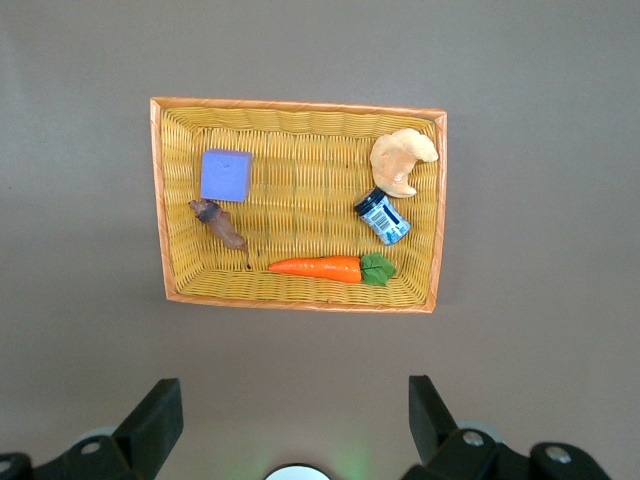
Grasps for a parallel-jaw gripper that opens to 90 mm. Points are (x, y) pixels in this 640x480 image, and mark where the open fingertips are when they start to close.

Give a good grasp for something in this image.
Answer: [[190, 193], [252, 201]]

